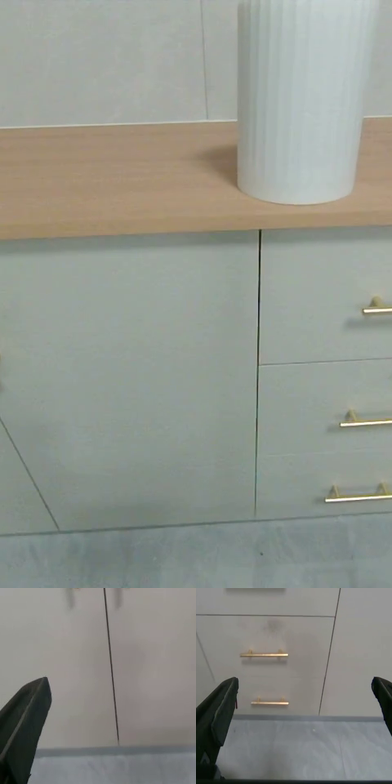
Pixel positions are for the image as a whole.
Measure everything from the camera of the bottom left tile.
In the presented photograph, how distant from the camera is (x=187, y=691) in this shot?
63.8 cm

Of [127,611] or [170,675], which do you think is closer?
[127,611]

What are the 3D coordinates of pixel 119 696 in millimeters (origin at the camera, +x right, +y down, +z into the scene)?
(52, 25, 655)

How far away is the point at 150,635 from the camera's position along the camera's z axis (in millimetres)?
538

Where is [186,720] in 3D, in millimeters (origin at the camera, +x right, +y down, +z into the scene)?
(235, 91, 710)

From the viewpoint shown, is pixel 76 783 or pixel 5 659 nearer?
pixel 5 659

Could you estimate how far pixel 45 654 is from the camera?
0.580 meters

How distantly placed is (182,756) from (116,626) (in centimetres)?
54.2

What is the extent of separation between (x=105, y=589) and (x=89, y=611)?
5.1 centimetres

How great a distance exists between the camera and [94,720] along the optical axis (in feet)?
2.370

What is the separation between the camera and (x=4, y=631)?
0.547 metres

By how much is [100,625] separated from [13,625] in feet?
0.521

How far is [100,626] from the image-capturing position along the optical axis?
0.531 metres

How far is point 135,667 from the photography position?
0.594 meters

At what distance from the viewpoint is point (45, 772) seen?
0.899 metres

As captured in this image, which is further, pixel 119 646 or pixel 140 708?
pixel 140 708

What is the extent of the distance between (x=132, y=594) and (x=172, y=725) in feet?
1.260
